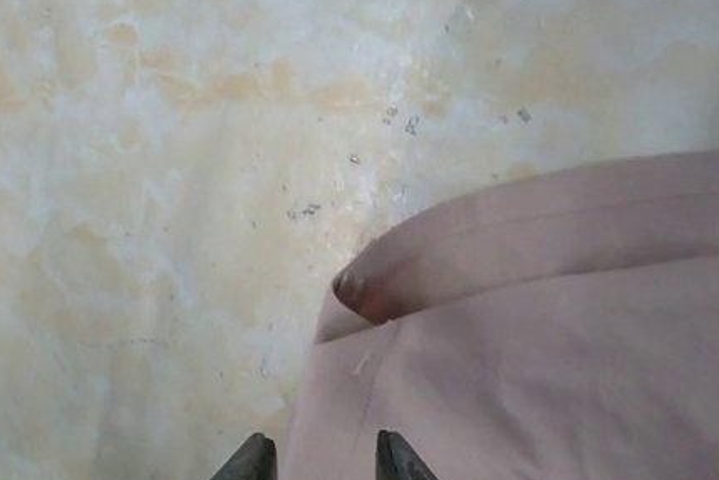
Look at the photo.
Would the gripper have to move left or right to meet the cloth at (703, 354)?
right
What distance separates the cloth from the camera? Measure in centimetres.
15.7
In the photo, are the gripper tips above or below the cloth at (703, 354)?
below
